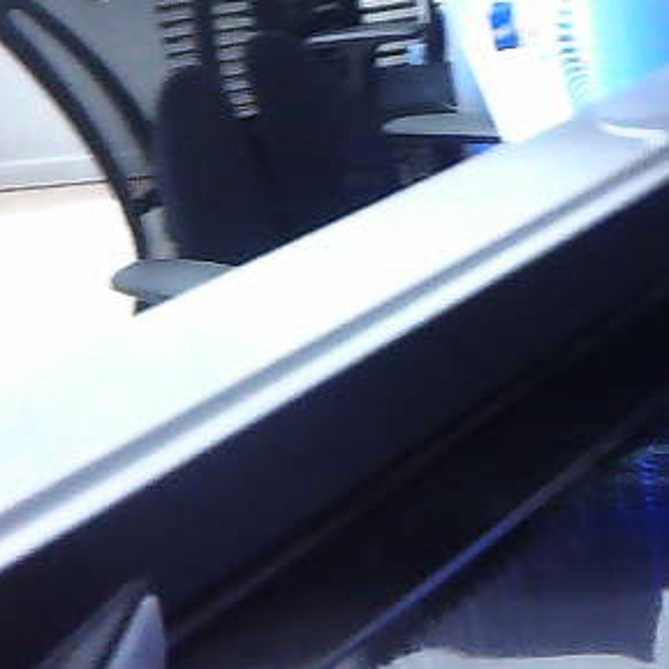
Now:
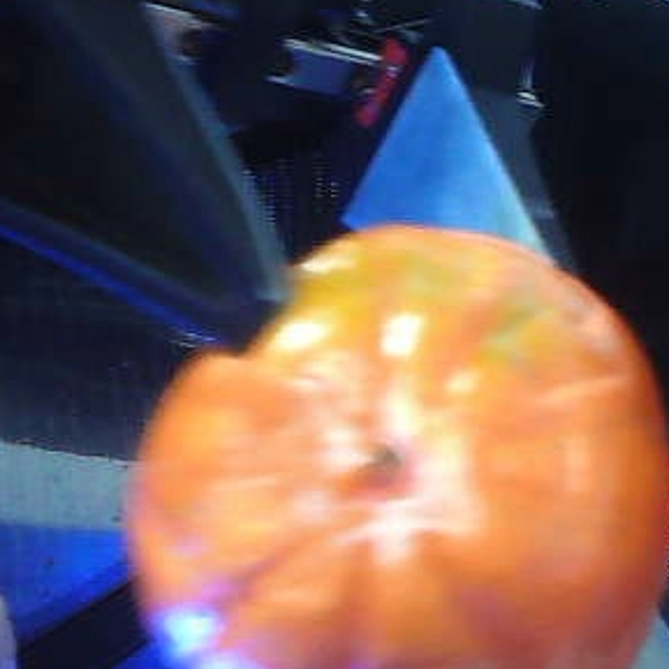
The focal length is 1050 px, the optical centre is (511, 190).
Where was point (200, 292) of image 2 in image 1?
moved
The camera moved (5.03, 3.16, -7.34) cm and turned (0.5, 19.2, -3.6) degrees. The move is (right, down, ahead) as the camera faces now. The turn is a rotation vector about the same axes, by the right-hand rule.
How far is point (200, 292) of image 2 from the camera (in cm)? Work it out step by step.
Match in image 1: it moved, so can't triangulate
Estimated depth ~ 13.8 cm
